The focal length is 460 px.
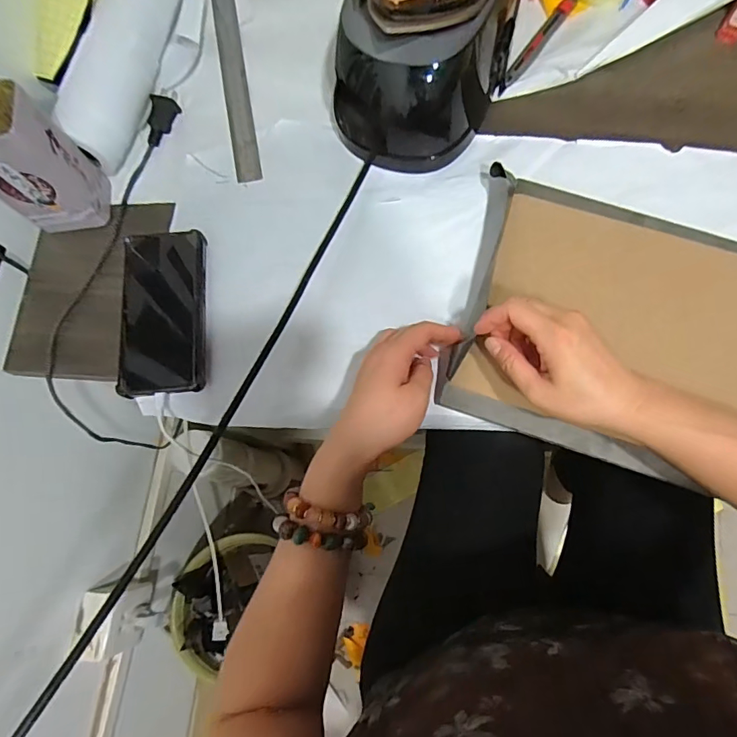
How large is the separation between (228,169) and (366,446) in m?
0.36

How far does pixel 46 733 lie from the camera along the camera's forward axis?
1.934ft

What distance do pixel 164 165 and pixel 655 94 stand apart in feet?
1.77

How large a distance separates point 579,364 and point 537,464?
24.1 centimetres

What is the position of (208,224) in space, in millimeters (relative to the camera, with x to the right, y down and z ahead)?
(-156, -141, 520)

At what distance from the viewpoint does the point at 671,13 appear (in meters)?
0.50

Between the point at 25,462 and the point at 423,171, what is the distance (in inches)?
20.79

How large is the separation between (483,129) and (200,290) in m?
0.34

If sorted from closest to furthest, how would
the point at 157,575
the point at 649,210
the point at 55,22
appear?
the point at 649,210
the point at 55,22
the point at 157,575

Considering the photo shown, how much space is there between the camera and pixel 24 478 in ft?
1.78

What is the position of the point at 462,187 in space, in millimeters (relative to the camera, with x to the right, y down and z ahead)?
(104, -183, 491)

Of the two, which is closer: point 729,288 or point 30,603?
point 729,288

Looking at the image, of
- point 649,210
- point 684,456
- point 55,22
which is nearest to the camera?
point 684,456

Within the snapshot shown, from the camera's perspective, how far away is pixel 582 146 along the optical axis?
48.4cm

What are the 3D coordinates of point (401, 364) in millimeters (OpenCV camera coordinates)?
(30, -1, 369)

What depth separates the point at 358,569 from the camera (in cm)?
109.3

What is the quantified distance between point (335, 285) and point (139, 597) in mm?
551

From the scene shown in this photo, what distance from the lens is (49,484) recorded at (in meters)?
0.57

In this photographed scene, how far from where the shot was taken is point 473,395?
0.41m

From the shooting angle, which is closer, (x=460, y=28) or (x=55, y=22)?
(x=460, y=28)

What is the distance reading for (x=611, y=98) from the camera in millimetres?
509

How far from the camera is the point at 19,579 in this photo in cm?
53.8

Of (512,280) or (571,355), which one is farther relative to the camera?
(512,280)
